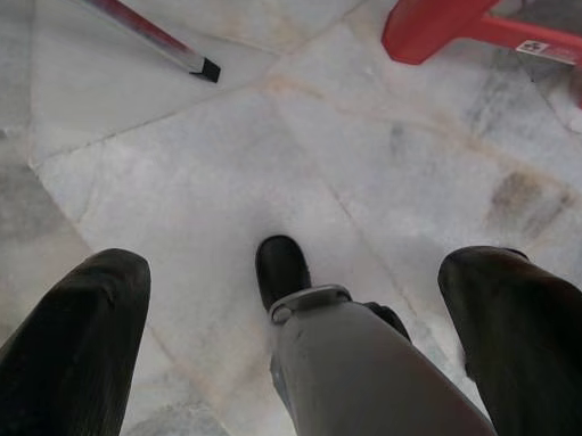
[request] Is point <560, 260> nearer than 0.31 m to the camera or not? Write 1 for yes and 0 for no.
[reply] 0
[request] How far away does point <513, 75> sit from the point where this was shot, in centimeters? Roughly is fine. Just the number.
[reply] 66
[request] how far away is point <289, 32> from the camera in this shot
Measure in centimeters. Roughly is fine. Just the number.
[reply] 64
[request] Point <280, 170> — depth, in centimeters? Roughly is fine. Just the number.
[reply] 64
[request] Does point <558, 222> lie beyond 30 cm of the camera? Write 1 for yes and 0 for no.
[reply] 1
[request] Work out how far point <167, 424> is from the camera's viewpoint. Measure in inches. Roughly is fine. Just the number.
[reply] 25
